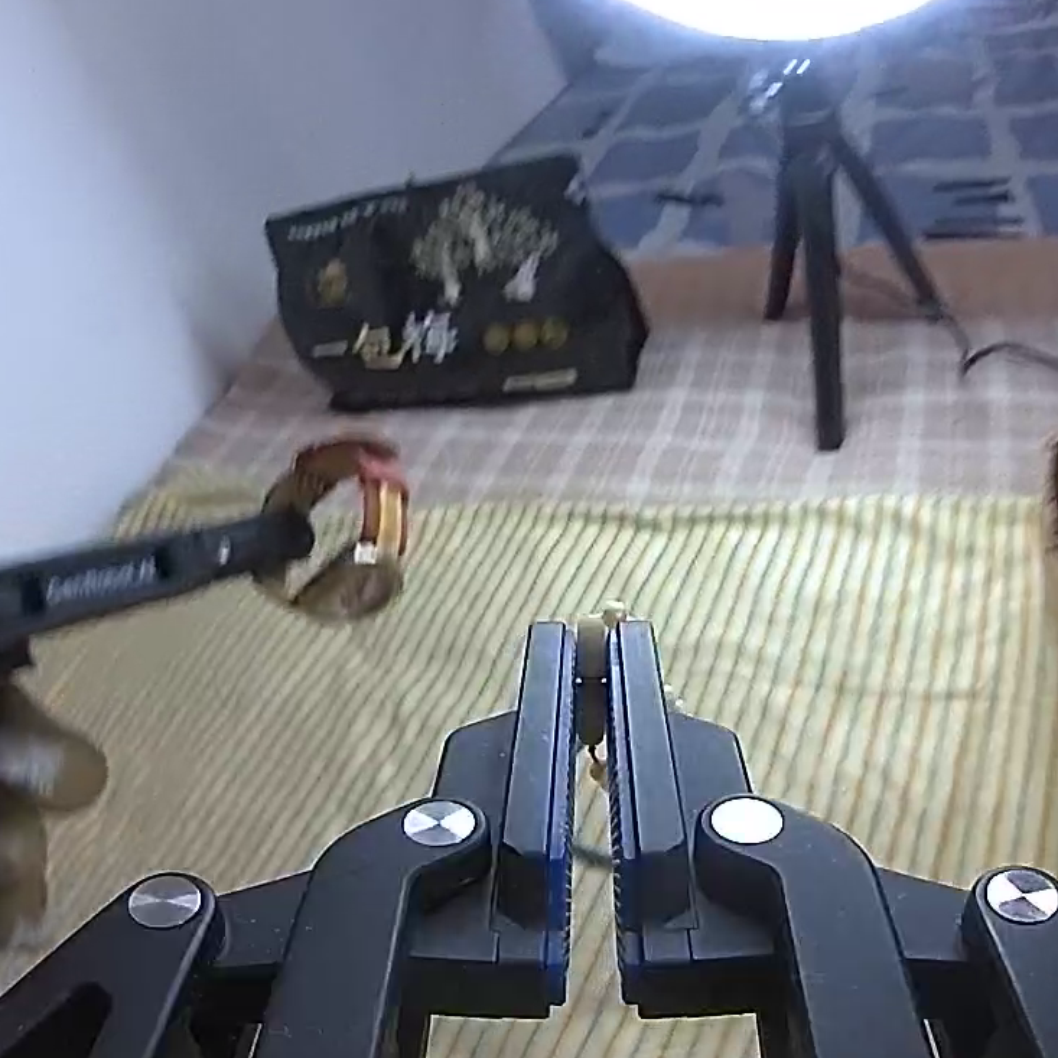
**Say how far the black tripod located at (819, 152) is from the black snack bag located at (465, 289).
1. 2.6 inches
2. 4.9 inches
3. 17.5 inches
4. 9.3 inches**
4. 9.3 inches

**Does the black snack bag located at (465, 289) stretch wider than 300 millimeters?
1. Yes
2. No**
2. No

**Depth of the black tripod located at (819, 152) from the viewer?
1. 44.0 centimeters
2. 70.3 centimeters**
1. 44.0 centimeters

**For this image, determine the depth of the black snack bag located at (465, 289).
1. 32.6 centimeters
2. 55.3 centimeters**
2. 55.3 centimeters

